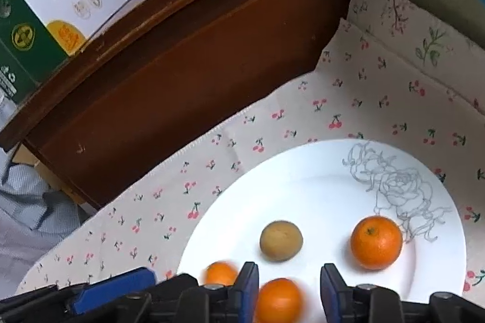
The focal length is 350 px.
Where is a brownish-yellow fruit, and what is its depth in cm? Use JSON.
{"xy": [280, 240], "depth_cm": 23.2}
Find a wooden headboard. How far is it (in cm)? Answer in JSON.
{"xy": [196, 59], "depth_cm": 35.6}
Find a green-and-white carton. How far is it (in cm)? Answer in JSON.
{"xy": [30, 2], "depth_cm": 25.6}
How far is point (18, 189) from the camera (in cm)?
52.6
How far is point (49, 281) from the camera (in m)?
0.373
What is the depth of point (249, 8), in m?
0.327
